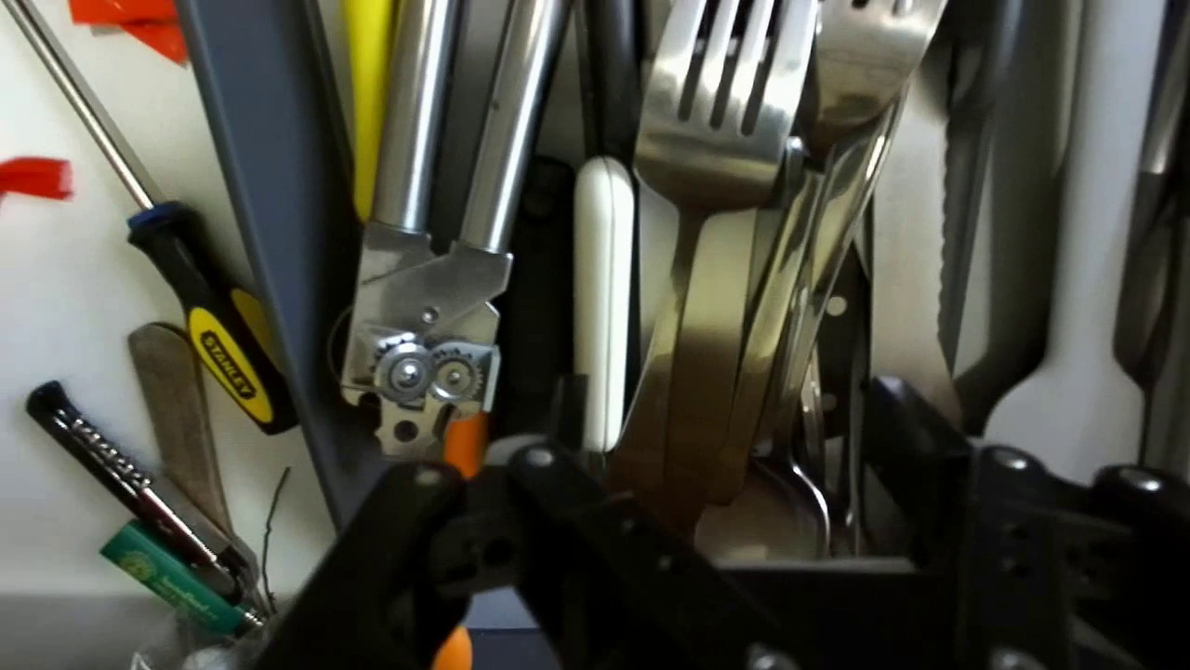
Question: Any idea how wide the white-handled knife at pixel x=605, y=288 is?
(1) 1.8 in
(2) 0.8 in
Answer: 2

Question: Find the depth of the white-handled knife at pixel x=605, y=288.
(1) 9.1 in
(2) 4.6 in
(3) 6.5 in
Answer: 1

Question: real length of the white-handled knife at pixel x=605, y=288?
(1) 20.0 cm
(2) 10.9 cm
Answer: 2

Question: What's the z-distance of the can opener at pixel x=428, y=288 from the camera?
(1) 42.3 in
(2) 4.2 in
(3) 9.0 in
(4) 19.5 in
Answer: 3

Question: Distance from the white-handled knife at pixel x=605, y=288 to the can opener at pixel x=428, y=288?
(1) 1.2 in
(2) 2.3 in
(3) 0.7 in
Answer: 2

